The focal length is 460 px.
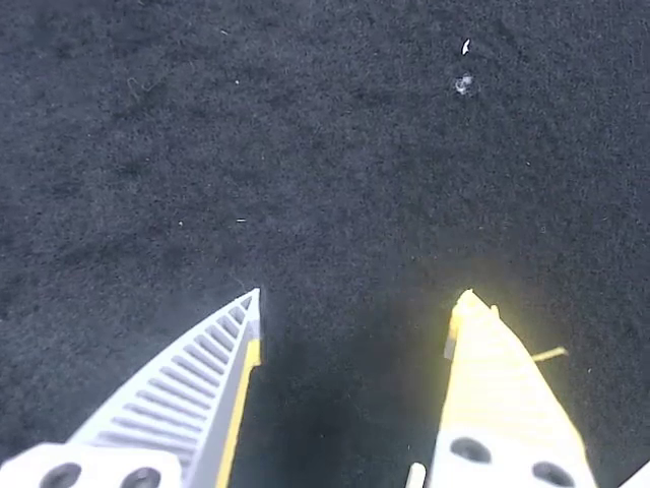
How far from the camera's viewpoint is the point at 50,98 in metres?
0.150

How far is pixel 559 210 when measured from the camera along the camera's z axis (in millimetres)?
200

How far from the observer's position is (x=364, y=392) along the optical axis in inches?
6.52

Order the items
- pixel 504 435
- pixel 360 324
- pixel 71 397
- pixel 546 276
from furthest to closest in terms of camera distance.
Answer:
pixel 546 276, pixel 360 324, pixel 71 397, pixel 504 435

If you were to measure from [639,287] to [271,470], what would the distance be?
0.176 m

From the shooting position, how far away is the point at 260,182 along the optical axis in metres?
0.166

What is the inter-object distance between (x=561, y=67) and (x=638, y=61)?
5.1cm

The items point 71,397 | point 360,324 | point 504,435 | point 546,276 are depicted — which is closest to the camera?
point 504,435

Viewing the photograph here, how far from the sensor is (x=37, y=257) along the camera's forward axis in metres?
0.143

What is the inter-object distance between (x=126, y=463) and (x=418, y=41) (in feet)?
0.603

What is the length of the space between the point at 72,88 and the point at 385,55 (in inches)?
4.58

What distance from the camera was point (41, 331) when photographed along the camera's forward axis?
140 millimetres

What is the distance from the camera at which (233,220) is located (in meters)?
0.161

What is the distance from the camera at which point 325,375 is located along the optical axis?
0.163 meters

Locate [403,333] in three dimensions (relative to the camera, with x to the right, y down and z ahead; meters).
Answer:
(0.034, 0.036, 0.173)

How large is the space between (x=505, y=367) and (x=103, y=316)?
0.116 m

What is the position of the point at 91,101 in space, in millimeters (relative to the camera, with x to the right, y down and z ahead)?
(-73, -45, 153)

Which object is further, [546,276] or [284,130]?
[546,276]

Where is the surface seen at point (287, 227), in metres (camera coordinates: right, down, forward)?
(-0.009, -0.004, 0.166)

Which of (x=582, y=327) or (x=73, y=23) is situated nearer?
(x=73, y=23)

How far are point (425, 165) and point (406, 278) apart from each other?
46 mm

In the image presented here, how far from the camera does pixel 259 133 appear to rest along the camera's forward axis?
0.168 meters

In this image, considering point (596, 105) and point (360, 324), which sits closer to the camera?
point (360, 324)
